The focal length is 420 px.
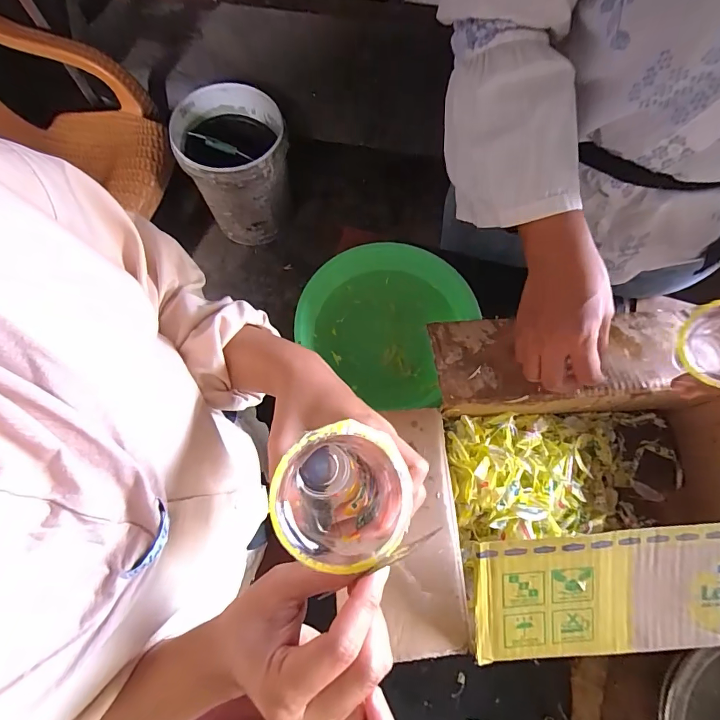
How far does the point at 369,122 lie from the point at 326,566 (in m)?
1.35

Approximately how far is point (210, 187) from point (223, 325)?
99.0cm

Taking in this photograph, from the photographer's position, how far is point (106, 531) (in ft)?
0.72

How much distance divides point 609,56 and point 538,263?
0.538 ft

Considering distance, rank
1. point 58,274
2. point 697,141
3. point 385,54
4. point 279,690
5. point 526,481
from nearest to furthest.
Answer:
point 279,690, point 58,274, point 697,141, point 526,481, point 385,54

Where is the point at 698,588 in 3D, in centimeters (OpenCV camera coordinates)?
(30.4, 20.5, 37.4)

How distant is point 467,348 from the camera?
49.9 centimetres

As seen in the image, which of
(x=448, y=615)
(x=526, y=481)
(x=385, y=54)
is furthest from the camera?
(x=385, y=54)

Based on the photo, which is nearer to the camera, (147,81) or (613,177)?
(613,177)

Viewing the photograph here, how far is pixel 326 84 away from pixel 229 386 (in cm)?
122.5

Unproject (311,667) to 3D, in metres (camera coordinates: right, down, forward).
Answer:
(-0.021, 0.132, 0.179)

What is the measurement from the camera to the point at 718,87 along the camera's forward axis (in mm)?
294

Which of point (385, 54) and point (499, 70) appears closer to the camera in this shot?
point (499, 70)

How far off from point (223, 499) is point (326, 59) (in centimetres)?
127.4

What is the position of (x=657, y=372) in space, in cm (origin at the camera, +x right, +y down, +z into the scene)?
(33.0, 1.3, 46.1)

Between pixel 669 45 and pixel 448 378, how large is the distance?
0.32 m

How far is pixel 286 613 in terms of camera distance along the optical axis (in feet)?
0.69

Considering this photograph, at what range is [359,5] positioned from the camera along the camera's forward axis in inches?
38.45

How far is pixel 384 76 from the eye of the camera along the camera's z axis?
1.14 m

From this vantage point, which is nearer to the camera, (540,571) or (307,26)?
(540,571)

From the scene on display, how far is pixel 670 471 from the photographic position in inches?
20.99

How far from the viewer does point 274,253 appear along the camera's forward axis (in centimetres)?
140.2

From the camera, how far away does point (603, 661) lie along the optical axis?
0.49 metres
